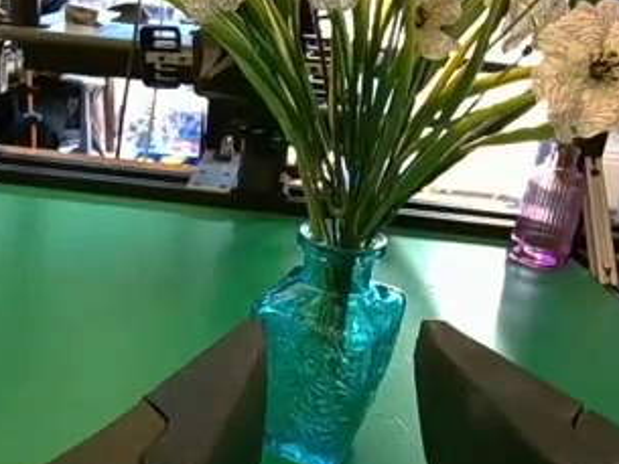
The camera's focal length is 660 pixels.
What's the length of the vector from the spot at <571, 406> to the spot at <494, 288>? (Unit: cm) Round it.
58 cm.

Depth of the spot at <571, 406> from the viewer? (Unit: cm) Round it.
7 cm.

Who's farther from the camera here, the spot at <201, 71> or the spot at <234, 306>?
The spot at <201, 71>.

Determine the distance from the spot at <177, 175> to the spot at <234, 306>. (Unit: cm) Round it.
32 cm.

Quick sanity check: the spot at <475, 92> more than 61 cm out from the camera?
No.

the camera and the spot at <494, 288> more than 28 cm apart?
Yes.

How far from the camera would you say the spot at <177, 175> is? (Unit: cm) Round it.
80 cm.

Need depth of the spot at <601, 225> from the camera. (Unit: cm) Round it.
71 cm.

